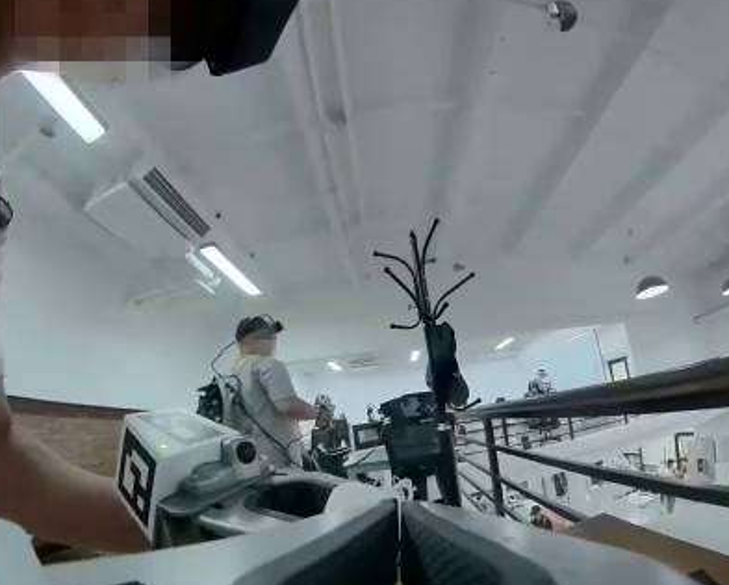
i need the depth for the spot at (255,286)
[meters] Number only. 4.300
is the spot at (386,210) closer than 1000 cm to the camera yes
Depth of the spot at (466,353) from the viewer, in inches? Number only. 233.3
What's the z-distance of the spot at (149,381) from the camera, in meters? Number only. 3.762
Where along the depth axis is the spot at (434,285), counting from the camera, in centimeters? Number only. 544.2
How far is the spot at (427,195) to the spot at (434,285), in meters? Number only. 1.884
